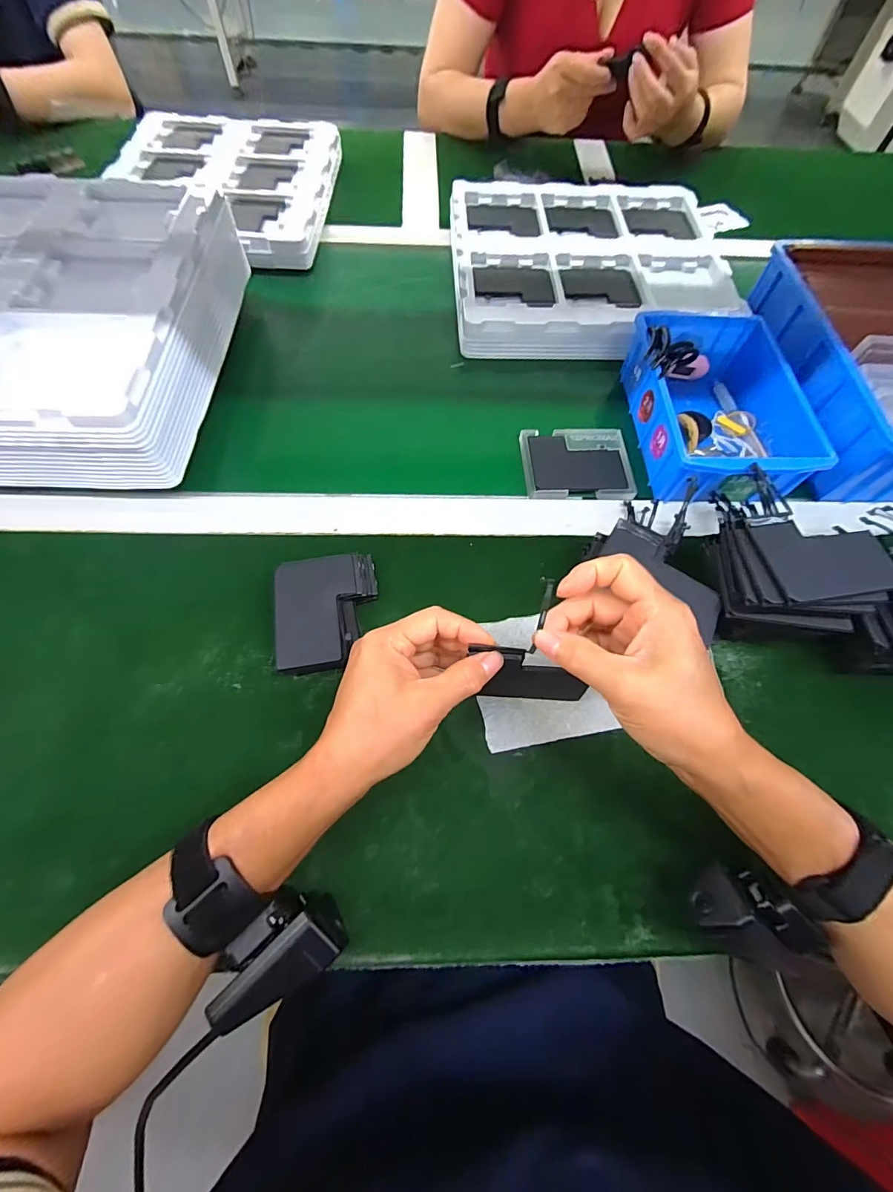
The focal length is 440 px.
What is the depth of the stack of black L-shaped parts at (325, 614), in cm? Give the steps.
Edge pixels: (325, 556), (325, 670)
Real span ≈ 8.8 cm
Span in the image = 670 - 556 = 114 px
Depth = focal length * real span / span in the image = 440 * 8.8 / 114 = 34.0 cm
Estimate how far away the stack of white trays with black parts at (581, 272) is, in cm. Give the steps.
Edge pixels: (453, 270), (732, 274)
Real span ≈ 34.0 cm
Span in the image = sqrt((732 - 453)^2 + (274 - 270)^2) = 279 px
Depth = focal length * real span / span in the image = 440 * 34.0 / 279 = 53.6 cm
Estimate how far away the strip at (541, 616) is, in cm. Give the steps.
Edge pixels: (549, 579), (535, 651)
Real span ≈ 4.2 cm
Span in the image = sqrt((549 - 535)^2 + (651 - 579)^2) = 73 px
Depth = focal length * real span / span in the image = 440 * 4.2 / 73 = 25.3 cm
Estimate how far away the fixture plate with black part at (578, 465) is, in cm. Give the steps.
Edge pixels: (523, 466), (630, 465)
Real span ≈ 10.5 cm
Span in the image = sqrt((630 - 523)^2 + (466 - 465)^2) = 107 px
Depth = focal length * real span / span in the image = 440 * 10.5 / 107 = 43.2 cm
